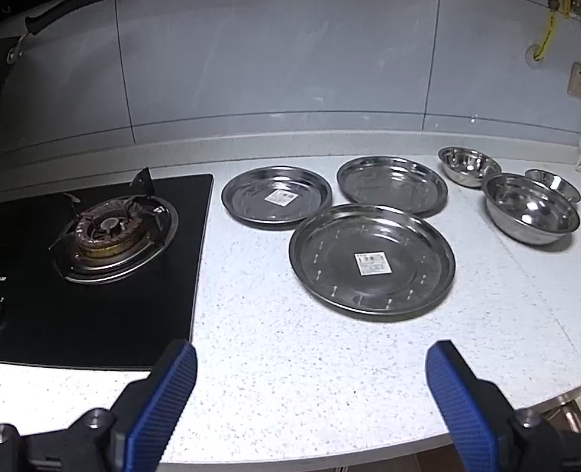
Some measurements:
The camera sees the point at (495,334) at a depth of 35.2 cm.
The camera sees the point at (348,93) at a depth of 64.8 cm.
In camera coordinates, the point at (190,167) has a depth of 68.1 cm.
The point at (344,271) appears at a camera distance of 44.3 cm.
